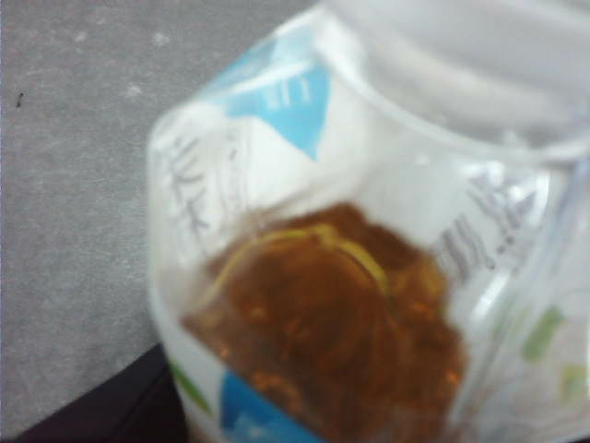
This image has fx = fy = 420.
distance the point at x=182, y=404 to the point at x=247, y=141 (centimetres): 14.5
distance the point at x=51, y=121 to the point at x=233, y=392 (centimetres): 30.0
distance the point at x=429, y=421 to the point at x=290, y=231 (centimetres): 10.4
